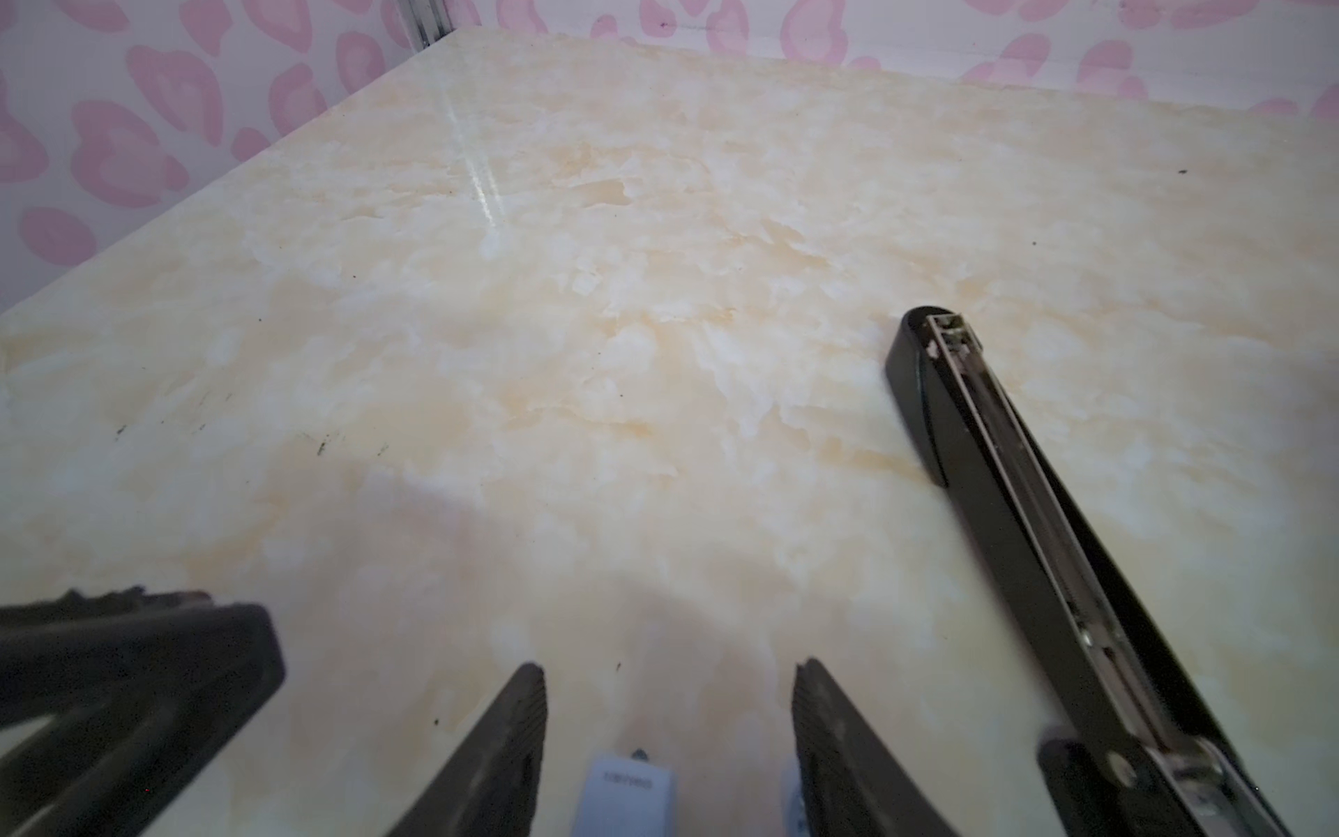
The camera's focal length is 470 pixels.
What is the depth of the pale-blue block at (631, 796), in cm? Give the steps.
Actual span ≈ 2.1 cm
Opposite edges: (581, 796), (674, 796)
Span in pixels = 674 − 581 = 93 px
Depth = focal length × actual span / span in pixels = 470 × 2.1 / 93 = 10.6 cm
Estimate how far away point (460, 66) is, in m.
0.418
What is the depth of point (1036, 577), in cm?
13.1
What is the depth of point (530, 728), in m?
0.084
